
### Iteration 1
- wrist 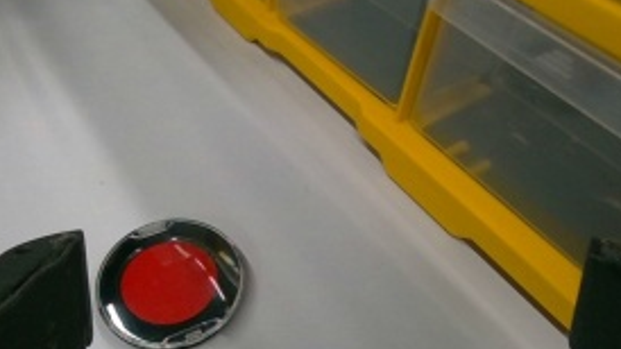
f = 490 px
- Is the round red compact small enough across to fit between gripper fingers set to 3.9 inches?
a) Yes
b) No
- a
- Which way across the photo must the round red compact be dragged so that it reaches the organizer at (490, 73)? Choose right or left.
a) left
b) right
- b

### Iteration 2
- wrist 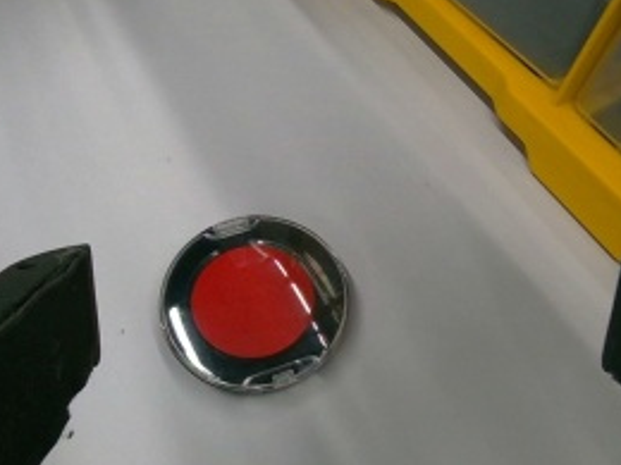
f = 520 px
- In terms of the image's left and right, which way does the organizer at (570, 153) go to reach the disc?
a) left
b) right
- a
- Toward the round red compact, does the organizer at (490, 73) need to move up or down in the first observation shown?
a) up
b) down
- b
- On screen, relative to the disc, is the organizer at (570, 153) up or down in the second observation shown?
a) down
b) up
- b
